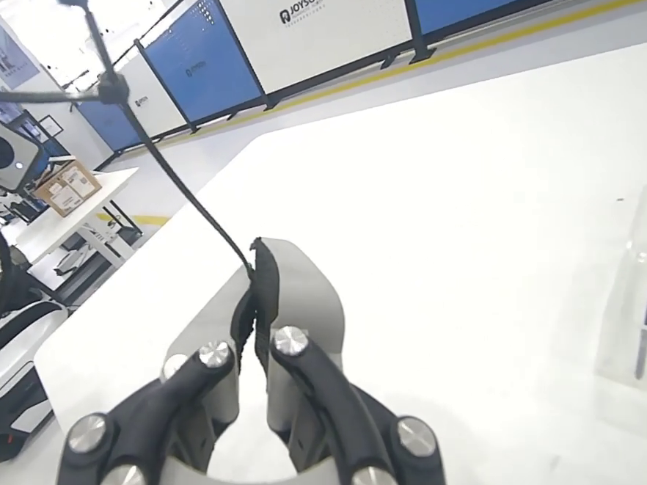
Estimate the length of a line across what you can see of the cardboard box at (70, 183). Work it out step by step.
Actual span ≈ 25.3 cm
Endpoints: (52, 207), (84, 166)
Span in pixels = √((84 − 52)² + (207 − 166)²) = 52 px
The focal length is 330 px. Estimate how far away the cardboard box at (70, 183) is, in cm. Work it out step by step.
Depth = focal length × actual span / span in pixels = 330 × 25.3 / 52 = 160.6 cm
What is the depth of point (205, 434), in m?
0.082
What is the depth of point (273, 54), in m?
2.615
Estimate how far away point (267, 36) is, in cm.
252.7
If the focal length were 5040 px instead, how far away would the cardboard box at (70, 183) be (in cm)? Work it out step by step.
Depth = focal length × actual span / span in pixels = 5040 × 25.3 / 52 = 2452.2 cm
